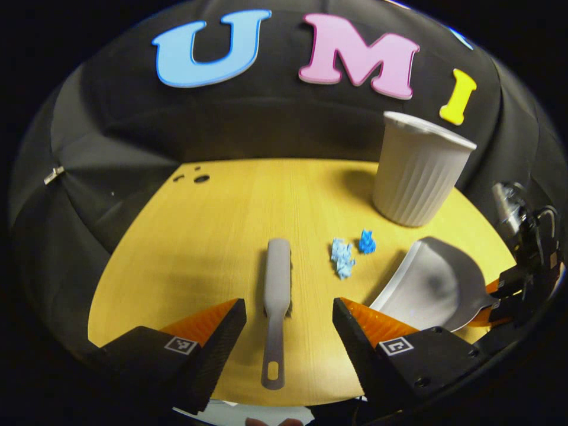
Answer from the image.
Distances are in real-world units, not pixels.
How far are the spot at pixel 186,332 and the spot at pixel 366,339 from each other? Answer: 4.0 in.
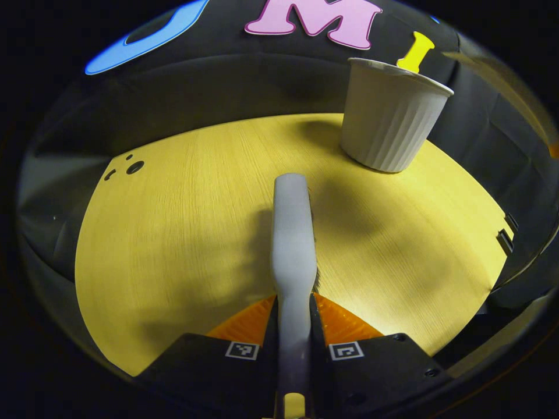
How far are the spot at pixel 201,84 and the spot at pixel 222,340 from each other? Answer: 17.9 in.
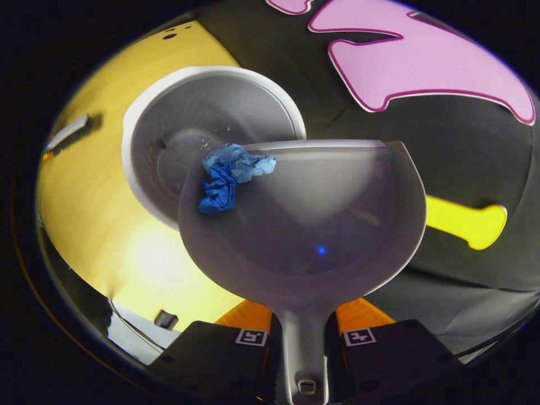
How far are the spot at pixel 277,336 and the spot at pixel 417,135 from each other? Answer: 12.1 in.
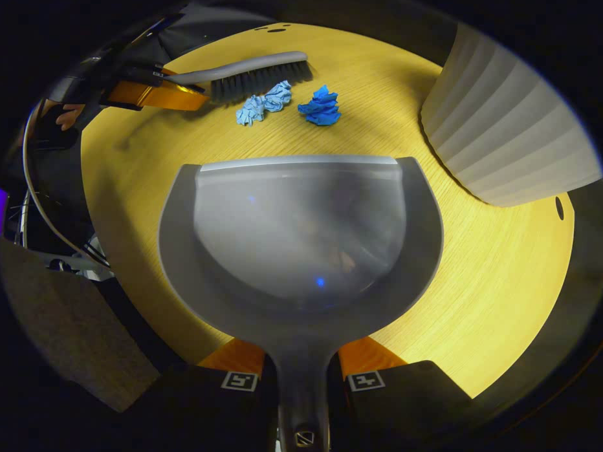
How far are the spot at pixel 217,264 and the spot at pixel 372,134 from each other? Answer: 8.4 in.
